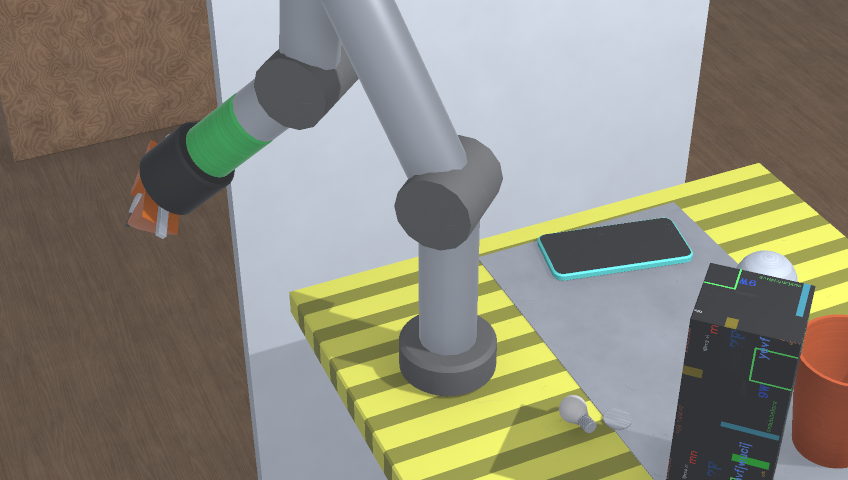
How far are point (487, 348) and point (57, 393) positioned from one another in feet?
4.006

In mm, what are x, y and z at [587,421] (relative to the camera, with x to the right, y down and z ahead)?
(137, 152, 1144)

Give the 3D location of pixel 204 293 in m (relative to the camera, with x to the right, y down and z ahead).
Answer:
(-0.389, 0.095, 2.418)

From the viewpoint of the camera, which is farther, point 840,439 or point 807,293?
point 840,439

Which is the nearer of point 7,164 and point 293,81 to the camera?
point 293,81

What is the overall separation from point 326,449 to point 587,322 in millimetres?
509

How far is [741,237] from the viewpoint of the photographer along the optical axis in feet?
4.522

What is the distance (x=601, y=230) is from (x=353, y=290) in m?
0.260

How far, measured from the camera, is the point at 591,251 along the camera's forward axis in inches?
52.93

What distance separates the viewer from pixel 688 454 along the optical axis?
1.053 metres

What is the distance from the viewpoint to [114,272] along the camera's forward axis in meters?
2.467

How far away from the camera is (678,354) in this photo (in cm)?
123.5

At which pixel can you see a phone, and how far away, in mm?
(614, 249), 1347 mm

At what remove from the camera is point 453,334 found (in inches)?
46.07

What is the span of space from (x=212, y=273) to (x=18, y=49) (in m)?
0.603

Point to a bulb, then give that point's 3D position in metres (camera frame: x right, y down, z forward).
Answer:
[576, 413], at (0.129, 0.146, 1.150)

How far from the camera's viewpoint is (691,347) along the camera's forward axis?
3.255 feet

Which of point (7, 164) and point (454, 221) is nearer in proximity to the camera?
point (454, 221)

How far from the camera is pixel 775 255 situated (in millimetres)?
1256
